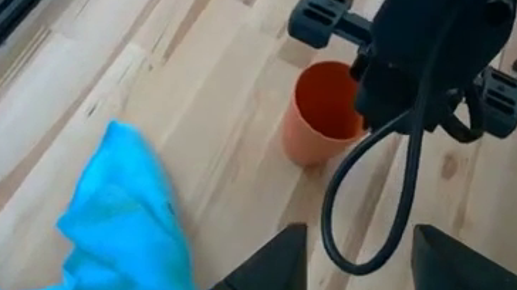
Operator: Relative to the TCP, is the orange cup at <323, 117> off to the right?
Robot: Nope.
Operator: Robot, how far forward along the gripper's axis is the crumpled blue cloth at <111, 242> from your fingertips? Round it. Spell it out.
Robot: Twenty-three centimetres.
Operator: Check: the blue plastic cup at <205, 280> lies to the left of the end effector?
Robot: Not found.
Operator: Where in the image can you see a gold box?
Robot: Not in frame.
